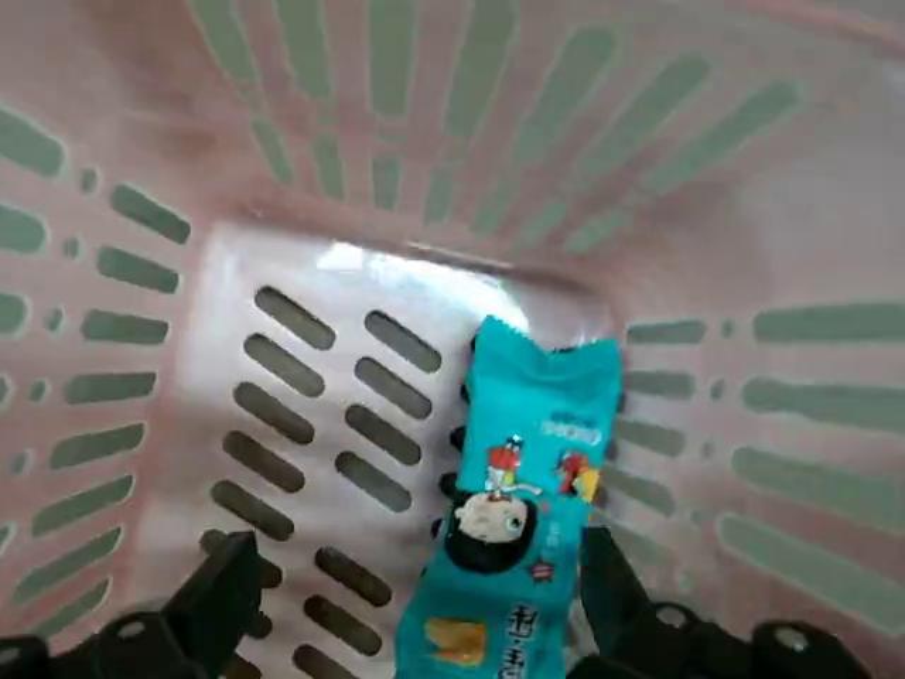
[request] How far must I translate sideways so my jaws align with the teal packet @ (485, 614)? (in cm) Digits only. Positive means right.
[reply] +1.8
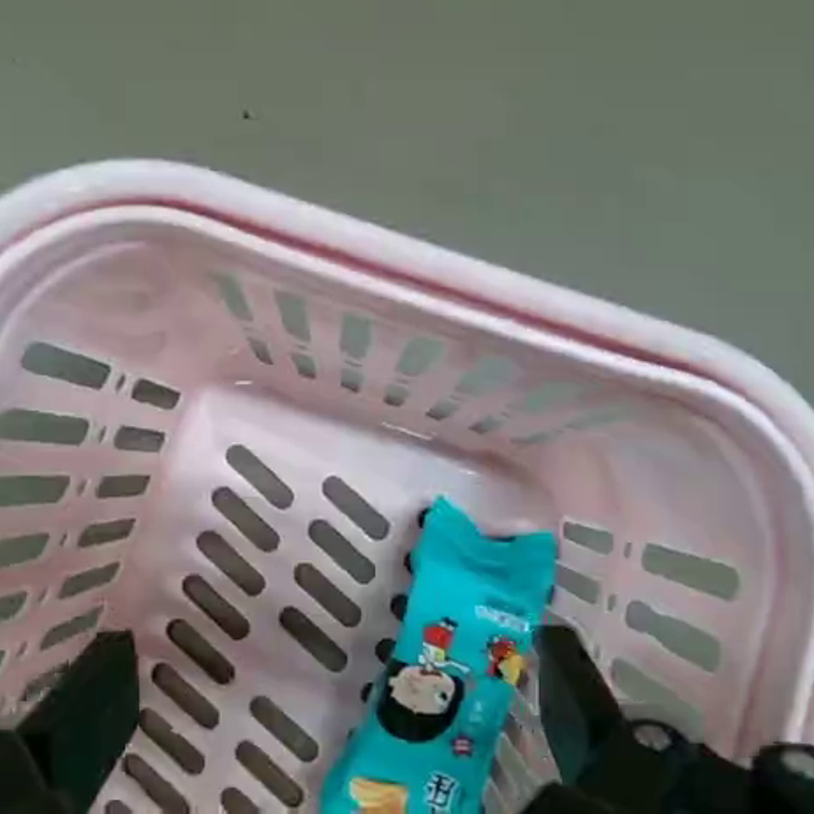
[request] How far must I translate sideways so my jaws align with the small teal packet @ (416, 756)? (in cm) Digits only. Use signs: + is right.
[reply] +2.1
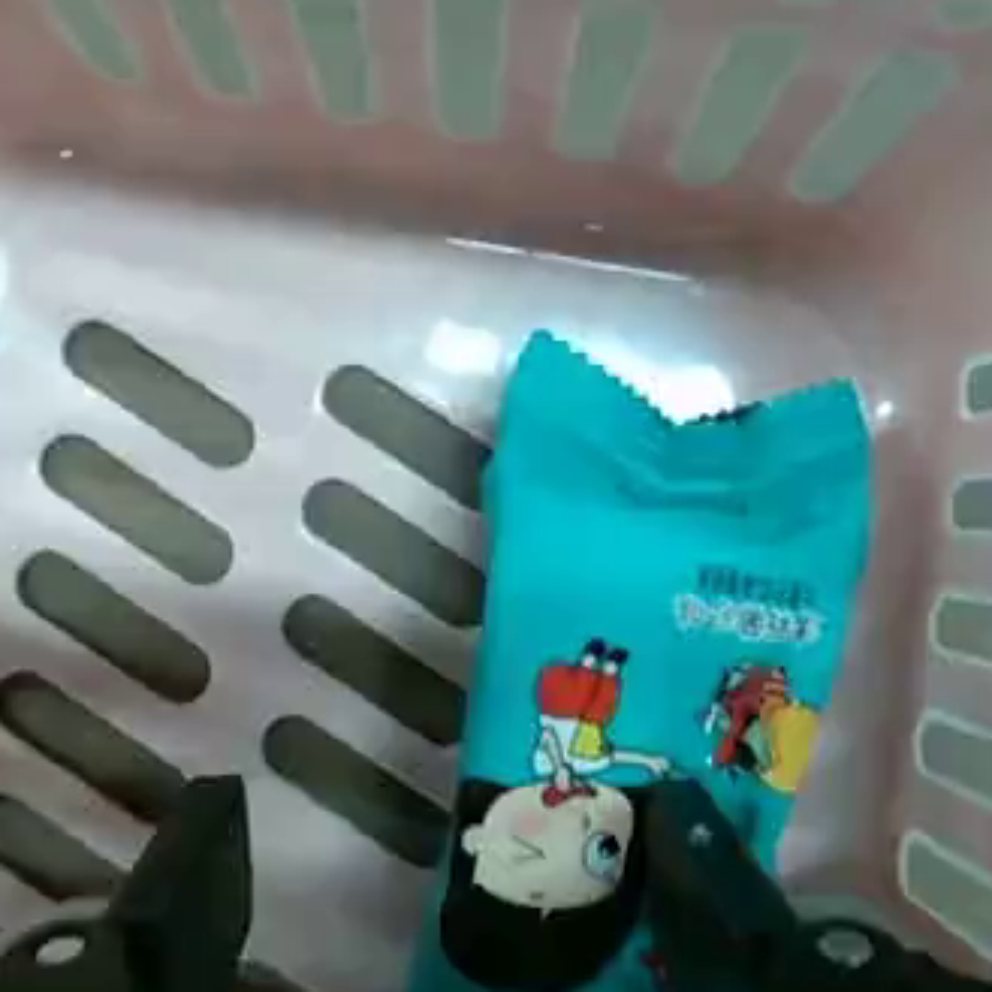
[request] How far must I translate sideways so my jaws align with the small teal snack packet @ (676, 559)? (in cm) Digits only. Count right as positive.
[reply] +2.8
